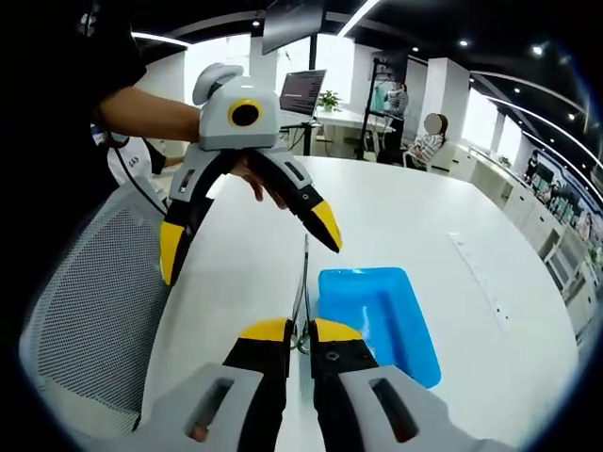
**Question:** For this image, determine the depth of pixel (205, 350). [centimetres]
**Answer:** approx. 19.0 centimetres

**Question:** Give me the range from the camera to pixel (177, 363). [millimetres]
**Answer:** approx. 167 millimetres

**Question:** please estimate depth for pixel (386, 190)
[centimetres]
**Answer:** approx. 55.3 centimetres

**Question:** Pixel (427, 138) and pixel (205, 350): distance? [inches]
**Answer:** approx. 87.9 inches

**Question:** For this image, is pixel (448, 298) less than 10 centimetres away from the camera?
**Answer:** nope

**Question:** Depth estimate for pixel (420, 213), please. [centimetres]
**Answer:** approx. 47.3 centimetres

